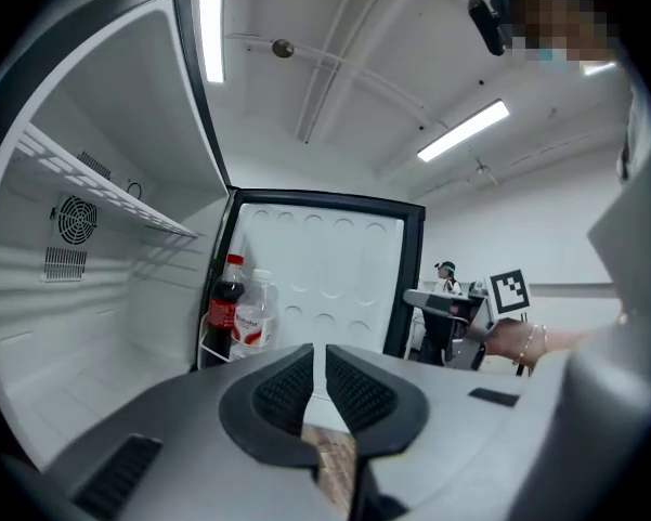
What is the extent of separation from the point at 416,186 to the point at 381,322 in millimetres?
4109

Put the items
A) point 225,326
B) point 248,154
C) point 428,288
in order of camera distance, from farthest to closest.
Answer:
point 428,288 → point 248,154 → point 225,326

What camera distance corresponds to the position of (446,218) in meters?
3.066

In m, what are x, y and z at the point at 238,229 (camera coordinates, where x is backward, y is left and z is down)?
(-0.338, 0.194, -0.071)

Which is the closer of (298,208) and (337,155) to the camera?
(298,208)

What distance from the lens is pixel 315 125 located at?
2284 millimetres

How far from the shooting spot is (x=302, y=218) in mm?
301

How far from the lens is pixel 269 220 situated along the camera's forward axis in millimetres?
318

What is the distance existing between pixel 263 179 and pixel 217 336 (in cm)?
276.0

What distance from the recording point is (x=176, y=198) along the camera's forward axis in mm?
293

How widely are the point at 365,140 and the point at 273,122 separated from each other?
1734 millimetres

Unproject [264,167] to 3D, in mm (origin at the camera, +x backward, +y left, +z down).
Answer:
(-2443, 1008, -1573)

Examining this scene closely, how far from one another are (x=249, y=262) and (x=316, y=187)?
2.752 meters

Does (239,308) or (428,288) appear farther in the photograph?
(428,288)

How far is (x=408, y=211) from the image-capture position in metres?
0.287

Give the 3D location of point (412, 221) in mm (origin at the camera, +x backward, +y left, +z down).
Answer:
(-283, -162, -73)

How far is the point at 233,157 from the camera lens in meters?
2.251

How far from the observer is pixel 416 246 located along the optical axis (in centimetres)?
27.6

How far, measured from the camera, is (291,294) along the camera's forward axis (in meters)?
0.293

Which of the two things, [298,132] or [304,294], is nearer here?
[304,294]

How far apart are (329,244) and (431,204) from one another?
423.2cm

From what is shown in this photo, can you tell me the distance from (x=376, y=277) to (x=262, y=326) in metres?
0.211

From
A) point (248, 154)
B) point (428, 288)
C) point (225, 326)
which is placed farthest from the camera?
point (428, 288)
